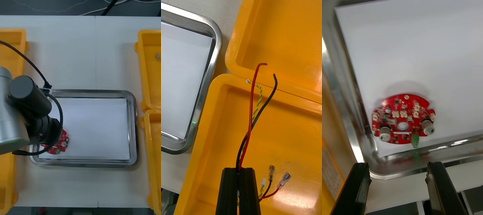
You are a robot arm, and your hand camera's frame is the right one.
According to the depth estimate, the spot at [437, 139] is two hundred nineteen millimetres from the camera.
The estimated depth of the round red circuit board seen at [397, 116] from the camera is one hundred eighty-two millimetres.
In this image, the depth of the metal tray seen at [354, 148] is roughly one hundred seventy-seven millimetres.
